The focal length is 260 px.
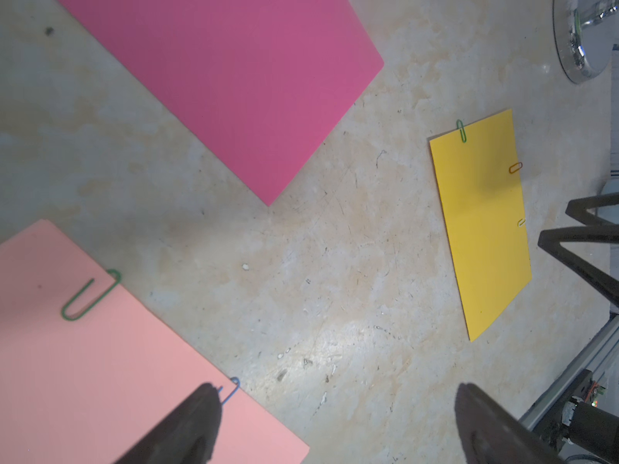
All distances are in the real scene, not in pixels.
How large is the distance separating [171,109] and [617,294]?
12.45 inches

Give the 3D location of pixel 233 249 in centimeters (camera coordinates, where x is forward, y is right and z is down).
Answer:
(16.3, -4.5, 1.1)

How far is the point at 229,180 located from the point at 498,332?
1.110 ft

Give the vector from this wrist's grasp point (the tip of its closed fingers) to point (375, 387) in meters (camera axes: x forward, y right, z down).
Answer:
(0.120, 0.048, 0.070)

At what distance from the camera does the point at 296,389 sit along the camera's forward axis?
182 millimetres

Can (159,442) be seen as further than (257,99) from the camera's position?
No

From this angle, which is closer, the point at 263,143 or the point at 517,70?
the point at 263,143

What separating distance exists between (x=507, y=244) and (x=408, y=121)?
0.648ft

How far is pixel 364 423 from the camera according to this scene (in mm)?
209

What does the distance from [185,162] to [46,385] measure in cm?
11.8

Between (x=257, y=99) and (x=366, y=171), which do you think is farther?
(x=366, y=171)

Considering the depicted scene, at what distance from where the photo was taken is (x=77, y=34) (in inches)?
5.25

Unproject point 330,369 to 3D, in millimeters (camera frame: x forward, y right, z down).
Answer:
(194, 17, 99)

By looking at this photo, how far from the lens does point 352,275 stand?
20.0 cm

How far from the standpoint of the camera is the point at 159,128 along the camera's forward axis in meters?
0.147

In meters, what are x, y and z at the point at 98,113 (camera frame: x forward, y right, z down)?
(0.136, -0.100, -0.052)

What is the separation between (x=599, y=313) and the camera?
0.444 metres

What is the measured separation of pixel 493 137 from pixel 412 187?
134mm

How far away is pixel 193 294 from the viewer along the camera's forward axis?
154mm

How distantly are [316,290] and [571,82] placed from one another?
1.536ft

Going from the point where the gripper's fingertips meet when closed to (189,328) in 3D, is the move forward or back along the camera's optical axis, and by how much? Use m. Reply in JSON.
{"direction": "forward", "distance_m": 0.061}

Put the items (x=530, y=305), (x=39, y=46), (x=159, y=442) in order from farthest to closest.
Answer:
(x=530, y=305), (x=39, y=46), (x=159, y=442)

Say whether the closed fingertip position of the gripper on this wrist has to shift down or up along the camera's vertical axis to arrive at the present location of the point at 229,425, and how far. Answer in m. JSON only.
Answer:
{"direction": "down", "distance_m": 0.059}

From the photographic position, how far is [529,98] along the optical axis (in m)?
0.303

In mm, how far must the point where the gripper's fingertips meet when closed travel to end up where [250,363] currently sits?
92

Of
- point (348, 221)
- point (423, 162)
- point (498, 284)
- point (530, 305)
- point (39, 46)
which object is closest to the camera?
point (39, 46)

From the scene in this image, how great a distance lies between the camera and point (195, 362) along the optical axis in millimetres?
154
